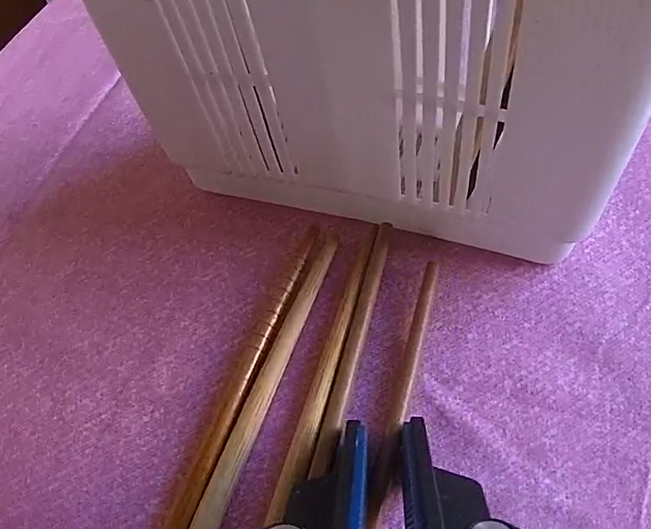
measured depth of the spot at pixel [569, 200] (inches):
4.4
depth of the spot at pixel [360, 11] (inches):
3.4
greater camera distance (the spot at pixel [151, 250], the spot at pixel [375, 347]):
spot at pixel [151, 250]
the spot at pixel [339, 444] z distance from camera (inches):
4.8
